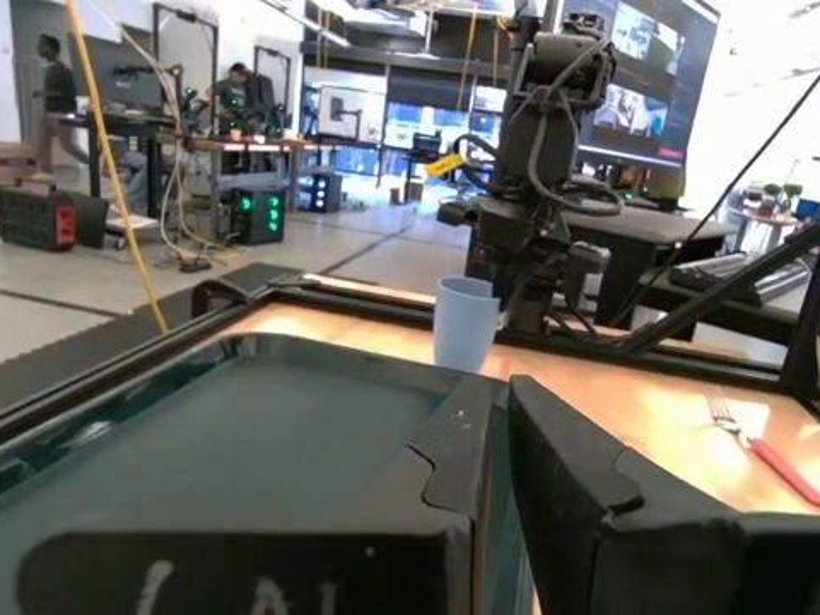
Measured from the pink handle, is the light-blue cup up or down in the camera frame?

Up

For a robot that picked up the pink handle, which way would it carry it to reach the light-blue cup, left or right in the frame?

Left

Compared with 3 cm, is the light-blue cup wider? (yes/no)

Yes

